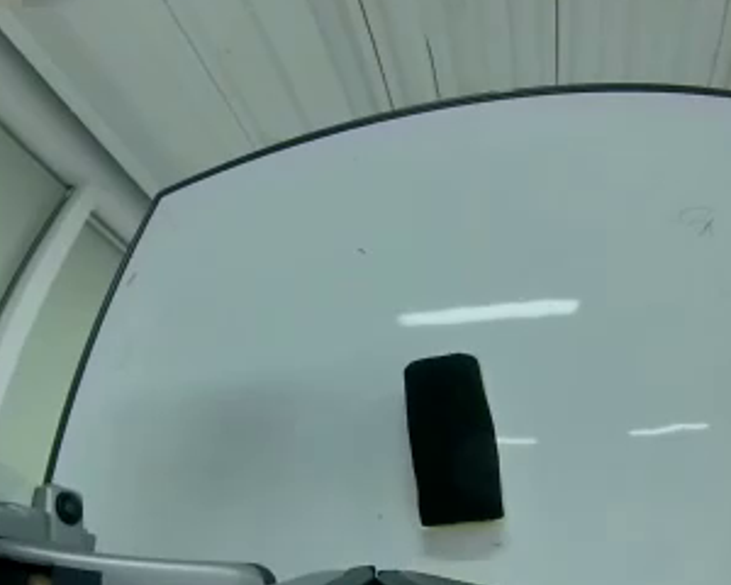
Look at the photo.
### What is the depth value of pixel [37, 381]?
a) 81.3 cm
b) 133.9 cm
b

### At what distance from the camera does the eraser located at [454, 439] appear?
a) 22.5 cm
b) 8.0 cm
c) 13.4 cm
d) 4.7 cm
a

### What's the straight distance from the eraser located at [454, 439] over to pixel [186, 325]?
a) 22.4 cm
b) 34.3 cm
b

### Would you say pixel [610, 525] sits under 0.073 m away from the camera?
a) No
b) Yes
a

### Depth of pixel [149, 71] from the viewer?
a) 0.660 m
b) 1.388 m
b

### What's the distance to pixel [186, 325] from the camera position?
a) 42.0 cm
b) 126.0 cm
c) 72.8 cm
a

